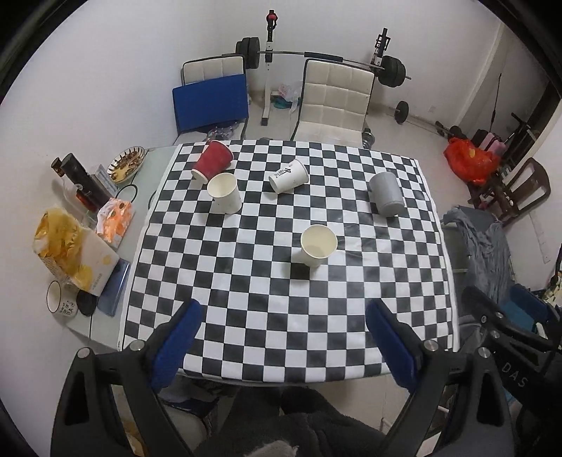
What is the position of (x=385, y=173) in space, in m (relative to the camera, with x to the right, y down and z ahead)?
(0.317, -0.191, 0.583)

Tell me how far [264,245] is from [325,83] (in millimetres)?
1320

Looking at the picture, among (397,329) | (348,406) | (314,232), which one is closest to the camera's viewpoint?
(397,329)

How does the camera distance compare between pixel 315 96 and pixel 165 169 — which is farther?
pixel 315 96

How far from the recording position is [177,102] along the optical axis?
118.6 centimetres

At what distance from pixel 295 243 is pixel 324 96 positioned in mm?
1299

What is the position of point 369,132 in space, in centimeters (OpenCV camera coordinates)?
(105.2, -123.5, 218.8)

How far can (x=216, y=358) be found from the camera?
0.410 m

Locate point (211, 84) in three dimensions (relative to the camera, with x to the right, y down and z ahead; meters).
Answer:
(-0.483, -1.054, 1.169)

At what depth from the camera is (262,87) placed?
236.8 cm

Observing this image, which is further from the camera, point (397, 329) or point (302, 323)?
point (302, 323)

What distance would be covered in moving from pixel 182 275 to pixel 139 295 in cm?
13.8

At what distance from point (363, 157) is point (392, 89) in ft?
8.629

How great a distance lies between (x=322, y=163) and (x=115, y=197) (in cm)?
75.4

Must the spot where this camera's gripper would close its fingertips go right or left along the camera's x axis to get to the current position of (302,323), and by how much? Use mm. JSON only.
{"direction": "right", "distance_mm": 50}

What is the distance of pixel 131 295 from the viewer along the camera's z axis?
0.456 meters

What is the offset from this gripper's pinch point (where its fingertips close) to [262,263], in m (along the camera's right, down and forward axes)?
(-0.044, 0.030, 0.386)

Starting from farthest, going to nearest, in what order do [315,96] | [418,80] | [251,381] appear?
1. [418,80]
2. [315,96]
3. [251,381]

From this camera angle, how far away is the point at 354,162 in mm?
698

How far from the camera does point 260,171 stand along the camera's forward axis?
65.5cm

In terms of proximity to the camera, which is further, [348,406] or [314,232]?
[348,406]

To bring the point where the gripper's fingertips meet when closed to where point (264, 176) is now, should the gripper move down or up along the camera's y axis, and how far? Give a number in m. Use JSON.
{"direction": "up", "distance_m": 0.218}

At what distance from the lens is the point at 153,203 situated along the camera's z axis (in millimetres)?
591

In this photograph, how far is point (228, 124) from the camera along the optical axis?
4.741 feet

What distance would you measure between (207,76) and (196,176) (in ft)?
4.023

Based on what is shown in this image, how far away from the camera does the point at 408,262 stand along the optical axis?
53.2 cm

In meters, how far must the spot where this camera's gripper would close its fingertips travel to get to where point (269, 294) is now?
0.367
